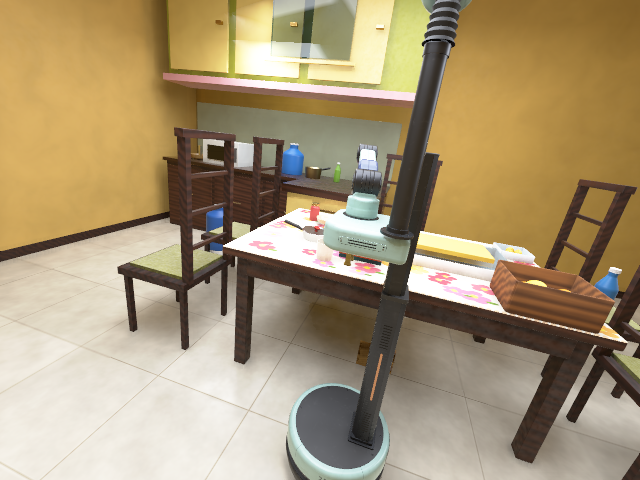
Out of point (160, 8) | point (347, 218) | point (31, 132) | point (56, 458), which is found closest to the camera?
point (347, 218)

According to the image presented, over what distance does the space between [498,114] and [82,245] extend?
471.1 centimetres

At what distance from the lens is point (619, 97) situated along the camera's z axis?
2.89 metres

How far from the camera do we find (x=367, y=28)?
104.74 inches

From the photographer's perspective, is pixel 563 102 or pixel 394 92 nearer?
pixel 394 92

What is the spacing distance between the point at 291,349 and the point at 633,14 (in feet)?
14.24

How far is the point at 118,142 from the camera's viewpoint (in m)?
3.22

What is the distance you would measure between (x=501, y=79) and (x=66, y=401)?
174.57 inches

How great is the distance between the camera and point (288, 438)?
1156 millimetres

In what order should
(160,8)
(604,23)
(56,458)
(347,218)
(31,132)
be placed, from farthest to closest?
(160,8) → (604,23) → (31,132) → (56,458) → (347,218)

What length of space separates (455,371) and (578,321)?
97.1 centimetres

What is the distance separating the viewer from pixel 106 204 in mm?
3237

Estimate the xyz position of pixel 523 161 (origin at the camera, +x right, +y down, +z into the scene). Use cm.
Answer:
(233.7, -90.2, 326.8)

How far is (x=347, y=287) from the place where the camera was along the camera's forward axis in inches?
52.06

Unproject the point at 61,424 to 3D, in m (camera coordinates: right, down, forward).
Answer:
(-1.129, 0.806, 1.243)

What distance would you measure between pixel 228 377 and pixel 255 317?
1.913 ft

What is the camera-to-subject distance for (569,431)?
5.023ft

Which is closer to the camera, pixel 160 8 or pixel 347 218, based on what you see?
pixel 347 218

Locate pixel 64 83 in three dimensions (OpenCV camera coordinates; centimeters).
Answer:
(-235.6, -144.3, 262.4)

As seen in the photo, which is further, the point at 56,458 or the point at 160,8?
the point at 160,8

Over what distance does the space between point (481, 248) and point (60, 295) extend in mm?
2899

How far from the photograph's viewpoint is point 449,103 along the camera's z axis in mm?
3318

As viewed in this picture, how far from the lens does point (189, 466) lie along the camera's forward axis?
3.776 ft
